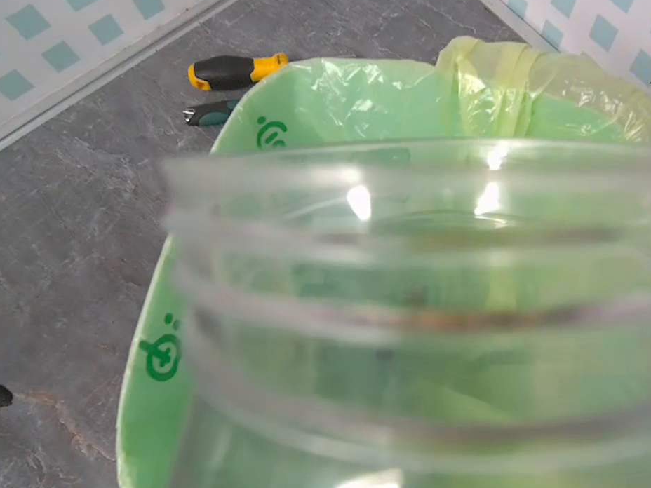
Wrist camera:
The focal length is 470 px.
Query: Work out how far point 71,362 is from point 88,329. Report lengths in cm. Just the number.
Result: 3.1
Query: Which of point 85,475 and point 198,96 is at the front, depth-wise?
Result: point 85,475
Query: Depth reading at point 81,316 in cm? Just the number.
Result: 51.9
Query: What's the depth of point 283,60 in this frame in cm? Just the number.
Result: 55.7
